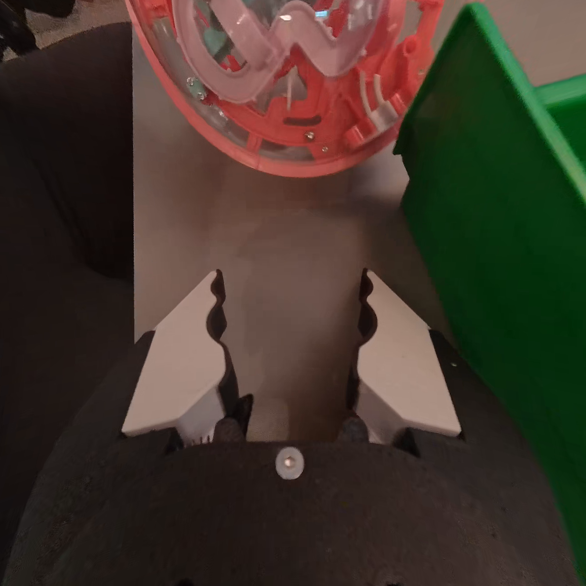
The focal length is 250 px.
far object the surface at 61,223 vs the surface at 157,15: The surface at 61,223
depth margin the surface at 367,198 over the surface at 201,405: 110 mm
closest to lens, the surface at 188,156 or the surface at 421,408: The surface at 421,408
